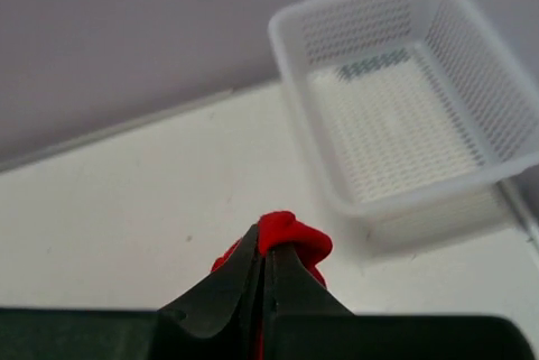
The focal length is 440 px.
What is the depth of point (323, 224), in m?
0.565
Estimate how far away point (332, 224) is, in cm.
56.3
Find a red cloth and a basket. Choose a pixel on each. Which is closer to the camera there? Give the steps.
Red cloth: pixel (280, 227), depth: about 13.1 cm
Basket: pixel (417, 111), depth: about 62.6 cm
Depths: 13.1 < 62.6
Answer: red cloth
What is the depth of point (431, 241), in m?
0.529
